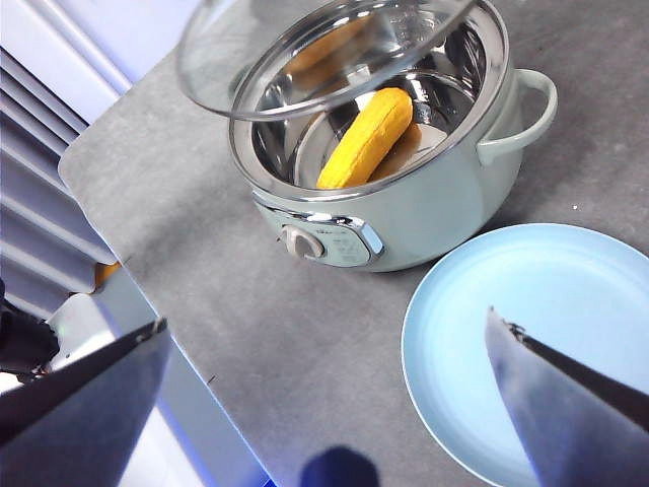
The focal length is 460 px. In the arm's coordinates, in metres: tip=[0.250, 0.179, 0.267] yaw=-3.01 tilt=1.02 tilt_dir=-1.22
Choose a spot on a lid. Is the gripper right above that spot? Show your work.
Lid: at (304, 50)
Spot straight below the gripper: (443, 471)
Error right in the picture ~ -0.069 m
Error up in the picture ~ 0.348 m
Picture right, in the arm's axes = (cos(yaw), sin(yaw)) = (cos(-3.01), sin(-3.01)) = (-0.991, -0.131)
Picture up, in the arm's axes = (-sin(yaw), cos(yaw)) = (0.131, -0.991)
Move = error right * picture right + error up * picture up = -0.069 * (-0.991, -0.131) + 0.348 * (0.131, -0.991) = (0.114, -0.336) m
New position = tip + move = (0.250, 0.179) + (0.114, -0.336) = (0.364, -0.157) m
Distance to move = sqrt(0.114**2 + (-0.336)**2) = 0.355 m
Lined up (within 0.02 m)? 0.355 >= 0.02, so no
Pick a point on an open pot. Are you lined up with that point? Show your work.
Open pot: at (406, 194)
Spot straight below the gripper: (443, 471)
Error right in the picture ~ 0.011 m (measured parallel to the ground, though from here the point appears left of the landing spot)
Error up in the picture ~ 0.156 m
Picture right, in the arm's axes = (cos(yaw), sin(yaw)) = (cos(-3.01), sin(-3.01)) = (-0.991, -0.131)
Picture up, in the arm's axes = (-sin(yaw), cos(yaw)) = (0.131, -0.991)
Move = error right * picture right + error up * picture up = 0.011 * (-0.991, -0.131) + 0.156 * (0.131, -0.991) = (0.010, -0.156) m
New position = tip + move = (0.250, 0.179) + (0.010, -0.156) = (0.260, 0.023) m
Distance to move = sqrt(0.010**2 + (-0.156)**2) = 0.156 m
Lined up (within 0.02 m)? 0.156 >= 0.02, so no
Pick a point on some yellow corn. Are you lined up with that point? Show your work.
Yellow corn: at (366, 136)
Spot straight below the gripper: (443, 471)
Error right in the picture ~ -0.022 m
Error up in the picture ~ 0.256 m
Picture right, in the arm's axes = (cos(yaw), sin(yaw)) = (cos(-3.01), sin(-3.01)) = (-0.991, -0.131)
Picture up, in the arm's axes = (-sin(yaw), cos(yaw)) = (0.131, -0.991)
Move = error right * picture right + error up * picture up = -0.022 * (-0.991, -0.131) + 0.256 * (0.131, -0.991) = (0.055, -0.251) m
New position = tip + move = (0.250, 0.179) + (0.055, -0.251) = (0.305, -0.072) m
Distance to move = sqrt(0.055**2 + (-0.251)**2) = 0.257 m
Lined up (within 0.02 m)? 0.257 >= 0.02, so no
